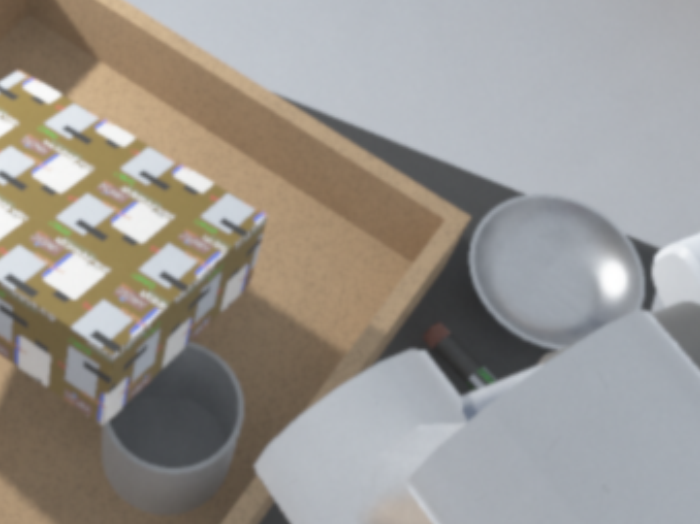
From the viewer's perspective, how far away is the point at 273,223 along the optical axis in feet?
2.923

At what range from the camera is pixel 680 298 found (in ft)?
1.611

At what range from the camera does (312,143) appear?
854 millimetres

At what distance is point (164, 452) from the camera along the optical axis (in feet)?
2.587
